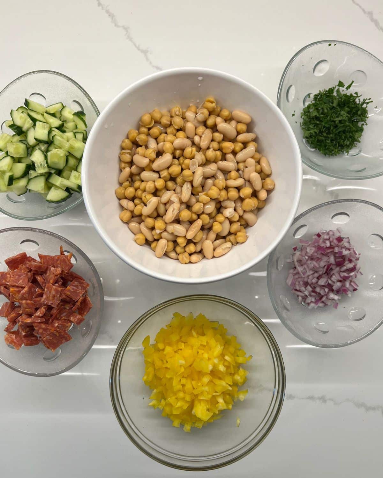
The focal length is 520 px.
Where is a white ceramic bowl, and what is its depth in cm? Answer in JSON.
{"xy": [166, 98], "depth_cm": 46.5}
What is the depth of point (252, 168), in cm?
45.7
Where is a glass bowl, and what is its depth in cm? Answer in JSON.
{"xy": [216, 432], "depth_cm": 50.6}
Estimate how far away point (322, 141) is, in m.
0.493
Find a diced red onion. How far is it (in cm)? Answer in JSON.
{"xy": [323, 269], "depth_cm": 48.5}
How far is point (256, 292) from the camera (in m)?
0.525
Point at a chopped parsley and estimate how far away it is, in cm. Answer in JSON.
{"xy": [335, 120], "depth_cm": 48.5}
